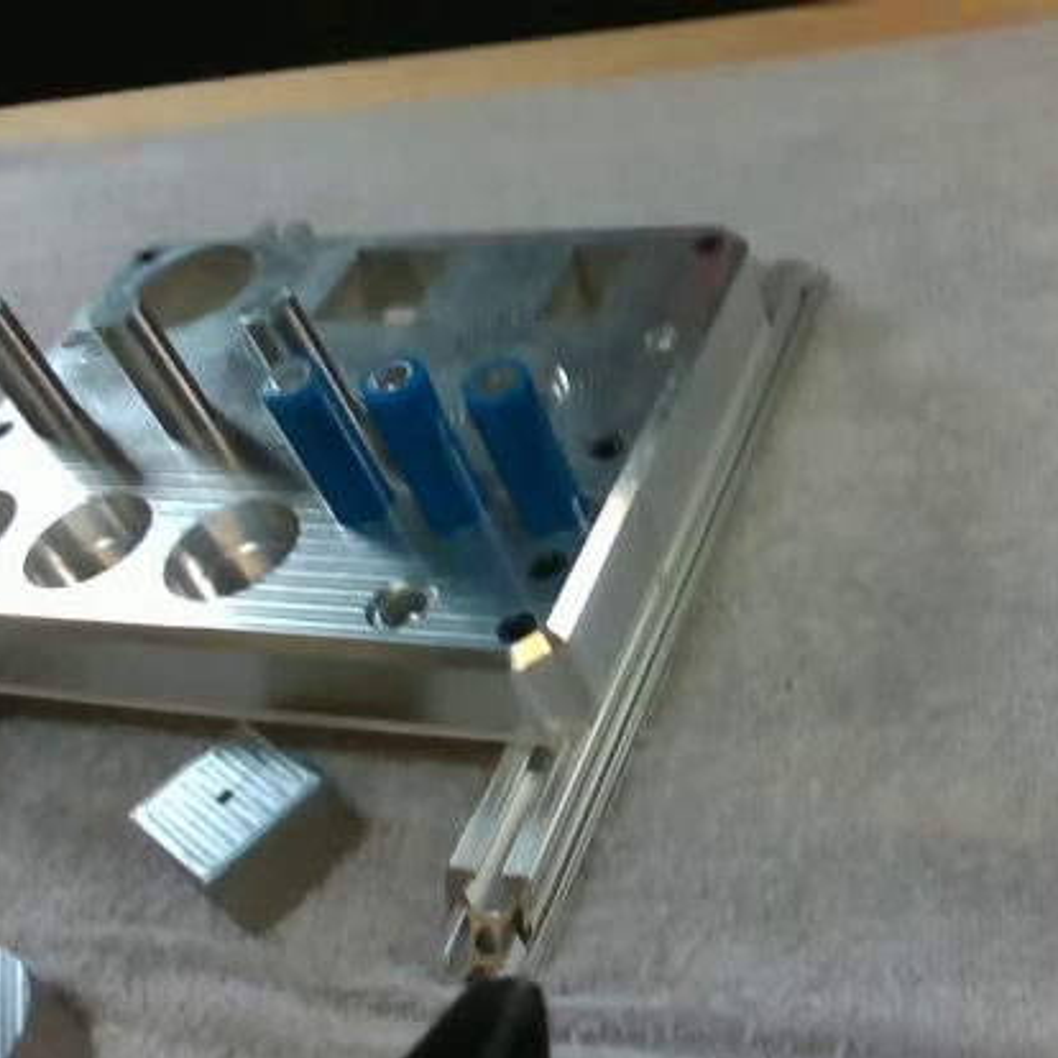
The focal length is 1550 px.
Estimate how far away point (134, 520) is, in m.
0.468
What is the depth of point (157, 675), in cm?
44.8
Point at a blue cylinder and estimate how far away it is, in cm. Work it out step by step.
Pixel: (502, 397)
Opposite edges: (486, 363), (557, 532)
Apparent size = √((557 - 486)² + (532 - 363)²) = 183 px
Physical size ≈ 5.0 cm
Depth = focal length · physical size / apparent size = 1550 · 5.0 / 183 = 42.3 cm
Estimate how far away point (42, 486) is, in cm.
48.9
